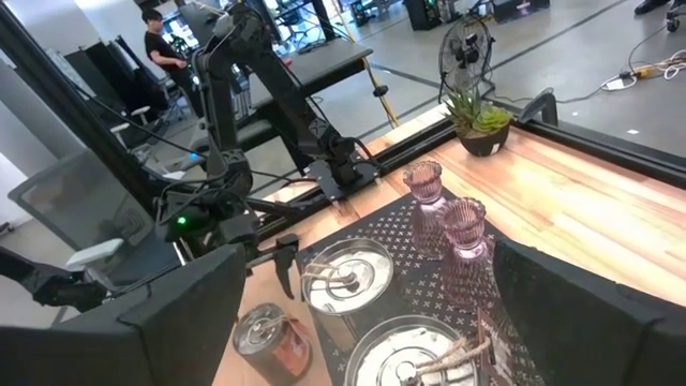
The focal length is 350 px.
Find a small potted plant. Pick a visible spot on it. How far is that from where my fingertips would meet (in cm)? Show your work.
Where the fingertips would meet: at (373, 254), depth ≈ 10.9 cm
Small potted plant: at (482, 119), depth ≈ 67.7 cm
Ahead = object depth - fingertip depth = 67.7 - 10.9 = 56.8 cm
Right of the fingertips ≈ 26.9 cm
Down from the fingertips ≈ -16.6 cm
Distance = sqrt(ahead^2 + right^2 + down^2) = sqrt(56.8^2 + 26.9^2 + (-16.6)^2) = 65.0 cm
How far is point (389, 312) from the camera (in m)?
0.260
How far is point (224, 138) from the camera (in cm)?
56.5
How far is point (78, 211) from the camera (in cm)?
179.7
